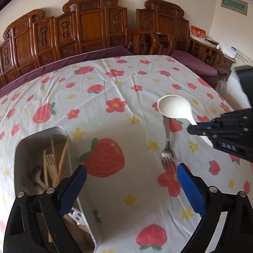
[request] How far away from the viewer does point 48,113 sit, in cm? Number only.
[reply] 27.9
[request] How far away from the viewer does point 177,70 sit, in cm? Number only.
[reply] 46.7
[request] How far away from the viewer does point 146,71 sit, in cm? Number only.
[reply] 42.5
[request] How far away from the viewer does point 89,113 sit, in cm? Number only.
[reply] 27.7
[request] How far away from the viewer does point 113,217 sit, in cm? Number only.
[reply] 14.6
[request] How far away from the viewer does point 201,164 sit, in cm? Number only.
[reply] 20.1
